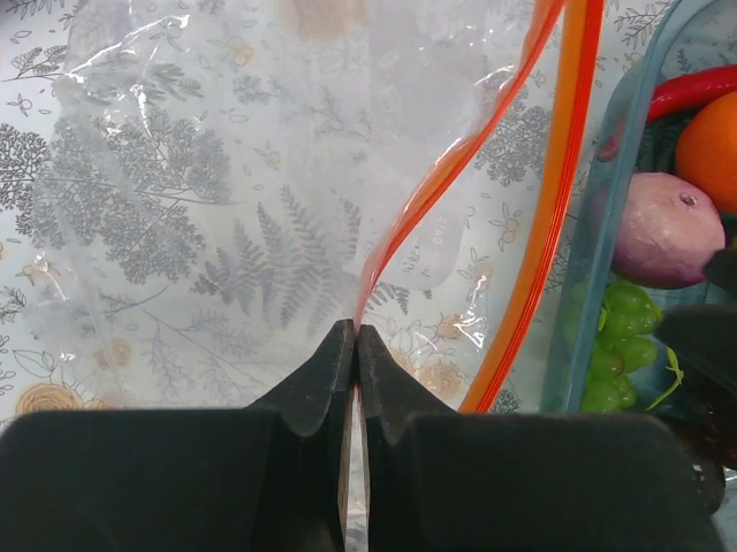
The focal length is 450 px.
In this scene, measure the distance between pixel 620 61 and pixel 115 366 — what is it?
390 mm

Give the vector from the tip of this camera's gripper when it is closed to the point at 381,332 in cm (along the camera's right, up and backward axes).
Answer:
(1.6, -1.7, -15.5)

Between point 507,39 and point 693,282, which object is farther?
point 507,39

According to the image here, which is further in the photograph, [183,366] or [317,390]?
[183,366]

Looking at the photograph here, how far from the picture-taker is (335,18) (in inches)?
10.98

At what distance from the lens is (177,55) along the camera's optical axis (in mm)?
271

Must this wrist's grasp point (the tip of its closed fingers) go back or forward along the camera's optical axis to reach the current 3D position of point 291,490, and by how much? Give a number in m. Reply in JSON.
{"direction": "back", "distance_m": 0.108}

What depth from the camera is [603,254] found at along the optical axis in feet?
0.77

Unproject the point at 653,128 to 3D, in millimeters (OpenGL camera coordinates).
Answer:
(204, 106, -310)

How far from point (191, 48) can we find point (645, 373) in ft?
1.23

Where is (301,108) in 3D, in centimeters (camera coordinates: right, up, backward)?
(-3.7, 10.8, -28.3)

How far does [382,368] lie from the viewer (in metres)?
0.10

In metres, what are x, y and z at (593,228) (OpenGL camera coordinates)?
(0.133, 0.029, -0.254)

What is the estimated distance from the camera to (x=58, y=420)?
1.28 inches

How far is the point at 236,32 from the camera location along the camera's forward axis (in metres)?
0.27

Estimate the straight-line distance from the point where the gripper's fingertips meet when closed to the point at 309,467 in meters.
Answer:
0.10

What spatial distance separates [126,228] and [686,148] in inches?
13.83

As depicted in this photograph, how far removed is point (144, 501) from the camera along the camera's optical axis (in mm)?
29

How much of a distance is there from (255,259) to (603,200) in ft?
0.68

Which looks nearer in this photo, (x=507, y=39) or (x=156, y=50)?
(x=156, y=50)

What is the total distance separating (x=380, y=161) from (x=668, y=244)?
17.4cm

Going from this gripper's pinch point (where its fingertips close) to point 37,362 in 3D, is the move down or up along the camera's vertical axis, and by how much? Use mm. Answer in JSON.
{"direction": "down", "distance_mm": 34}

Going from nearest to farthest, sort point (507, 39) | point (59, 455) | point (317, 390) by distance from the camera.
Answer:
point (59, 455), point (317, 390), point (507, 39)

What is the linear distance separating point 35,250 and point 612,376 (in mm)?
363

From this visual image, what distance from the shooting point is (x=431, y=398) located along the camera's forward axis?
0.09 metres

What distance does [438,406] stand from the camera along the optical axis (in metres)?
0.08

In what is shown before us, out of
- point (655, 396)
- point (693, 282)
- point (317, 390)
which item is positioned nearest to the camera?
point (317, 390)
